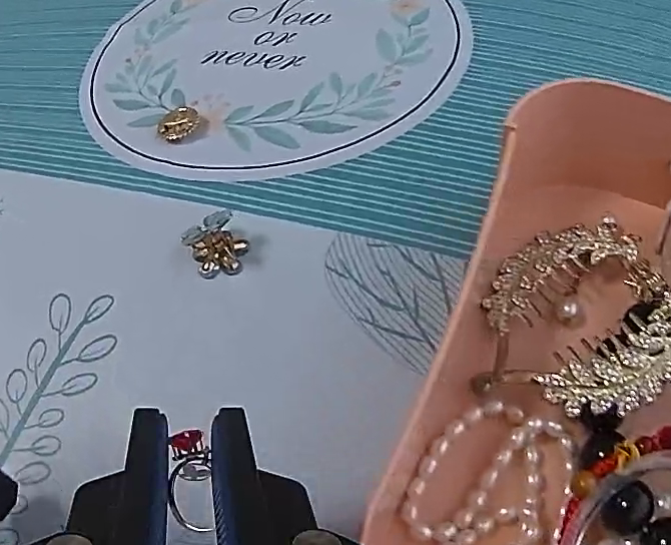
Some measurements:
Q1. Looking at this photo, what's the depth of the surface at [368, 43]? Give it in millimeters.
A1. 276 millimeters

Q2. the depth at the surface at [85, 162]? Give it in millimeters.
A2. 253 millimeters

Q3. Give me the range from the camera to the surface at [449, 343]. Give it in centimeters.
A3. 13.5 centimeters

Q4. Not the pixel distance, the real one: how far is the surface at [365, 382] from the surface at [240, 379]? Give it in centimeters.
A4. 3.8 centimeters

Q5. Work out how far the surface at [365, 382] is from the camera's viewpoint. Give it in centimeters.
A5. 18.1 centimeters

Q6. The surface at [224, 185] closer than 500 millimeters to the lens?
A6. yes

